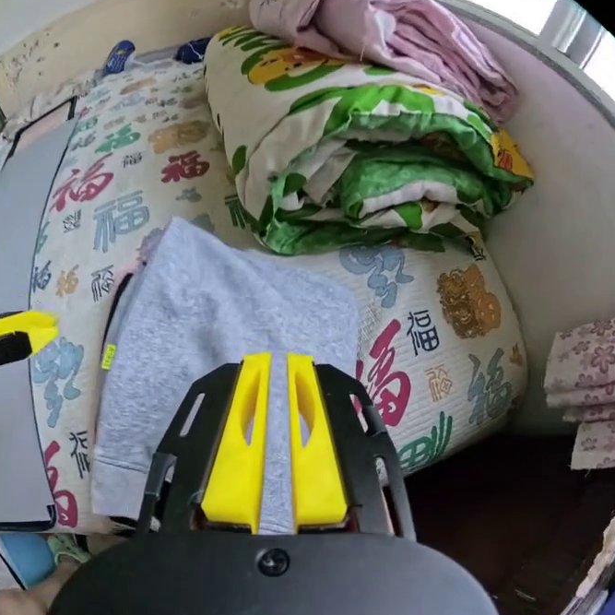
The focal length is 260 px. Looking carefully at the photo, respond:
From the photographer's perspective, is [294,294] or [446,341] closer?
[294,294]

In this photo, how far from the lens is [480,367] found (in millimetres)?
544

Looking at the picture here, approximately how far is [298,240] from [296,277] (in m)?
0.222

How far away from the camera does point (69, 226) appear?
20.89 inches

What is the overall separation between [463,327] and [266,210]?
1.673 feet

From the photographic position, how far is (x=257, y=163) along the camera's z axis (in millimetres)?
411

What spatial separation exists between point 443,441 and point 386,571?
57.0 cm

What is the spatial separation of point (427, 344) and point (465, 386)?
0.455 ft

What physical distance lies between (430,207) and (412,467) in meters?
0.557

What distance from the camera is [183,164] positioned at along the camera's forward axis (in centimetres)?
66.8

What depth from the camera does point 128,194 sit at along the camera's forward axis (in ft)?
1.960

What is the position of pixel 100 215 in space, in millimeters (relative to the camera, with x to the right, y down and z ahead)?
(-546, -283, 556)

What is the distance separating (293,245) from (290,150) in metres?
0.224

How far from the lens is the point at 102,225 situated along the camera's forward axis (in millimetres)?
544

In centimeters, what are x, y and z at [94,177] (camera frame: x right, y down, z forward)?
(-65.0, -45.9, 61.7)

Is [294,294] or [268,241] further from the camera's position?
[268,241]

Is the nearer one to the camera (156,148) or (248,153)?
(248,153)

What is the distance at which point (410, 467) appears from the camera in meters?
0.450

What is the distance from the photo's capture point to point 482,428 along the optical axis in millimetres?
511

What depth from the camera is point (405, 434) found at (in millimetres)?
453

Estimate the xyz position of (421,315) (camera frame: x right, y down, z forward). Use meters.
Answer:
(0.257, 0.010, 0.560)
